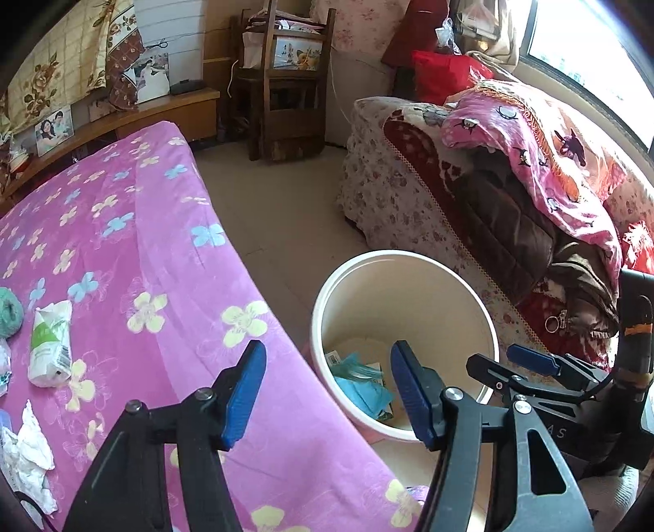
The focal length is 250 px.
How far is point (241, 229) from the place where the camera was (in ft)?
2.850

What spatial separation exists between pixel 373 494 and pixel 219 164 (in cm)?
141.1

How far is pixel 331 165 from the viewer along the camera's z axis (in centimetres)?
127.3

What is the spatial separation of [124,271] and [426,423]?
0.811ft

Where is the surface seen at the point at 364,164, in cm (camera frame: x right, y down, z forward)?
(11.8, -36.3, 71.8)

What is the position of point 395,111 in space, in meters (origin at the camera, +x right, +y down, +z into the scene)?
(0.174, -0.431, 0.513)

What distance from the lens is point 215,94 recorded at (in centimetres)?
88.7

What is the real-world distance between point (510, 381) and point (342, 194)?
863 mm

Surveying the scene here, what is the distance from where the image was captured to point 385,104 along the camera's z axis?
55.2 cm

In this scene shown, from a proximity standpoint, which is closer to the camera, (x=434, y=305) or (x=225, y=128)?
(x=434, y=305)

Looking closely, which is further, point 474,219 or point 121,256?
point 474,219

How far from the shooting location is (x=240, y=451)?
0.115m

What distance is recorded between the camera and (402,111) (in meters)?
0.499

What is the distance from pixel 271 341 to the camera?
6.50 inches

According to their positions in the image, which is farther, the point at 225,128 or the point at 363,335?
the point at 225,128

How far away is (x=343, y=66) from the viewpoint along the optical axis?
1006 millimetres

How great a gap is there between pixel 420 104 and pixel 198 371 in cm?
72.2
